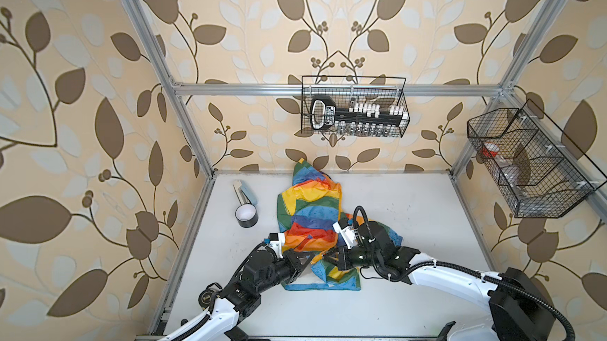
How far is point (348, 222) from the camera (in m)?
0.76
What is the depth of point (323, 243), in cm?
94.7
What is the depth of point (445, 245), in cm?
99.4
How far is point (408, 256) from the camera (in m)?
0.62
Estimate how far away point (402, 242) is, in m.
1.00
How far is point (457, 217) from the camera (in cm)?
107.1
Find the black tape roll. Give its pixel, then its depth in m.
(246, 215), 1.077 m
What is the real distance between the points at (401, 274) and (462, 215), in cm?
63.9
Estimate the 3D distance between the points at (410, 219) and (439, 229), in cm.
11.3
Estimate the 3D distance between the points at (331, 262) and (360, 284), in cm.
17.7
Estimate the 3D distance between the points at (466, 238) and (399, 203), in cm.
28.9
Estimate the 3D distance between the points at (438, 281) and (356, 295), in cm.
38.6
